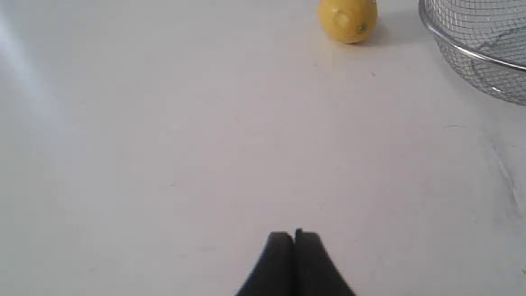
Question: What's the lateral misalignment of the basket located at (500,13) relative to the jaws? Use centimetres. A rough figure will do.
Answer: Just about 19 centimetres to the right.

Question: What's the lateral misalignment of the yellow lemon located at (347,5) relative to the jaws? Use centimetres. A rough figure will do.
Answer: Just about 5 centimetres to the right.

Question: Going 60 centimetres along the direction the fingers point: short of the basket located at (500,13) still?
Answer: No.

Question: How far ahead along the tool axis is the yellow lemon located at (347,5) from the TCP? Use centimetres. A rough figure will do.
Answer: Estimated 33 centimetres.

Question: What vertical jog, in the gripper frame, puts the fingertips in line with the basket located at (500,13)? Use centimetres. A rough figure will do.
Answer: Move the gripper 4 centimetres up.

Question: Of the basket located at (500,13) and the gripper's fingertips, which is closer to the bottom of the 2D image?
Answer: The gripper's fingertips are closer to the bottom edge than the basket located at (500,13).

